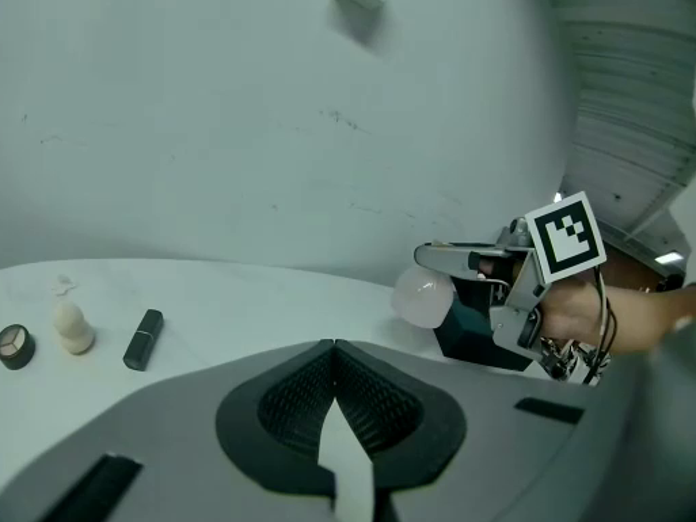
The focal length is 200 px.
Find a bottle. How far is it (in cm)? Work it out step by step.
Pixel: (421, 296)
Edges: (393, 287), (450, 307)
Apparent span = √((450 - 393)² + (307 - 287)²) = 60 px
Actual span ≈ 7.8 cm
Depth = focal length × actual span / apparent span = 200 × 7.8 / 60 = 26.0 cm
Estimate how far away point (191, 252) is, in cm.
34.1
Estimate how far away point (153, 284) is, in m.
0.255
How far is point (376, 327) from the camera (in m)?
0.378
